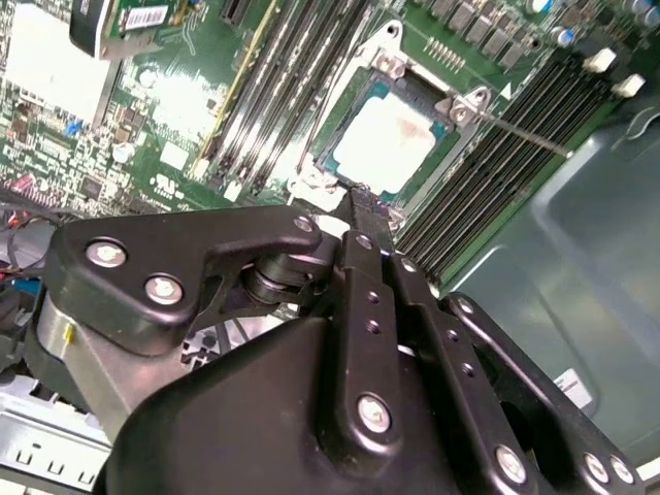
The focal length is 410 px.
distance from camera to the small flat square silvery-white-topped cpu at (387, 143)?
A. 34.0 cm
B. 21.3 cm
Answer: B
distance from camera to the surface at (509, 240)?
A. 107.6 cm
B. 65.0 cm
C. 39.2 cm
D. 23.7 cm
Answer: D
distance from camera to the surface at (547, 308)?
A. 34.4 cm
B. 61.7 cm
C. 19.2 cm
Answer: C
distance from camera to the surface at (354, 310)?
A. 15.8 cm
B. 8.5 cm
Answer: B
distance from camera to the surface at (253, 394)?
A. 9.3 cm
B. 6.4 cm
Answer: B
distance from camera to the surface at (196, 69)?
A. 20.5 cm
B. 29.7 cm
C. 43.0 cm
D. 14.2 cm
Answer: A
